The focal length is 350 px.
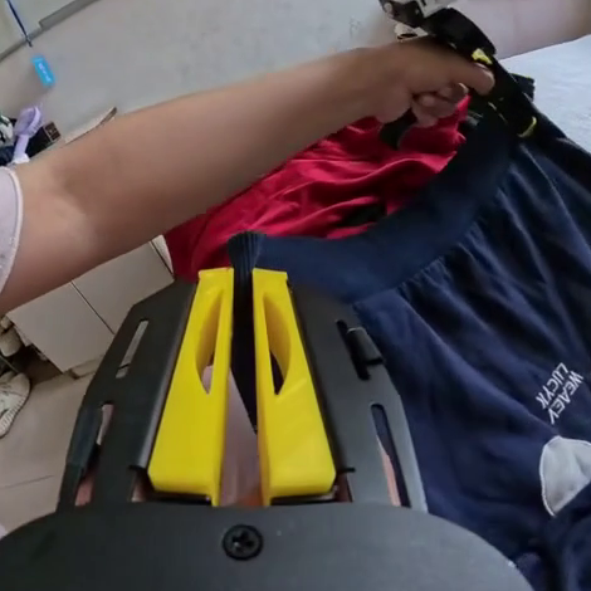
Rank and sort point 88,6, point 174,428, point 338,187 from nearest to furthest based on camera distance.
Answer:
1. point 174,428
2. point 338,187
3. point 88,6

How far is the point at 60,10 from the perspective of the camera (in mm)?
738

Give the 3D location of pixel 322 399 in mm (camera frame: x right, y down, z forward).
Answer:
(6, 23, 76)

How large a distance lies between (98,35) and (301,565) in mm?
1366

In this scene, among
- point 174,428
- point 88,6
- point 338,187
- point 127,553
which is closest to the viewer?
point 127,553

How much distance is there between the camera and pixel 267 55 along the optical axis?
3.611ft

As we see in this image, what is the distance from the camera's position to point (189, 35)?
964 mm

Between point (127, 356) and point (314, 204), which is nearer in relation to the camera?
point (127, 356)

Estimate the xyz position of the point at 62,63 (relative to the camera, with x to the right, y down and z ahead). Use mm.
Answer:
(-770, -783, 853)

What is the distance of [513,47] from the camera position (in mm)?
1019

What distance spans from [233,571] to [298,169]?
533 mm

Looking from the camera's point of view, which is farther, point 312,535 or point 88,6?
point 88,6

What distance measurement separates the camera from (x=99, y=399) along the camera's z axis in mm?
68

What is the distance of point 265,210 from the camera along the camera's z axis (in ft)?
1.615

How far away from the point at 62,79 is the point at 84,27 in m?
0.201

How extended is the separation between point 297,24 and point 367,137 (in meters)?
0.903

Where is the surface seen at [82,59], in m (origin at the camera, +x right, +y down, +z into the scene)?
(-0.699, -0.794, 0.873)

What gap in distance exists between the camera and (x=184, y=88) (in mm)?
1066

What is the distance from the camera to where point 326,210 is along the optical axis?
0.446 m

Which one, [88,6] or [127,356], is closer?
[127,356]

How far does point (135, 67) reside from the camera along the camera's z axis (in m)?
0.962

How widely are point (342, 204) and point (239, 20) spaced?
102.6cm

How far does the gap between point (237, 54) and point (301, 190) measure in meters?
0.936
